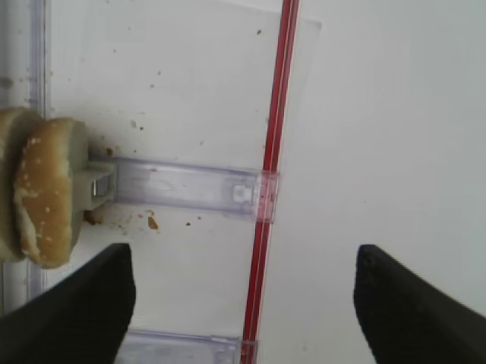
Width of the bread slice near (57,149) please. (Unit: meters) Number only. 0.029
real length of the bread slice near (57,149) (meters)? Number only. 0.077
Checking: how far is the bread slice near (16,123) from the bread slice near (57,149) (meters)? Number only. 0.029
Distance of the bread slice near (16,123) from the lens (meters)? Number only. 0.193
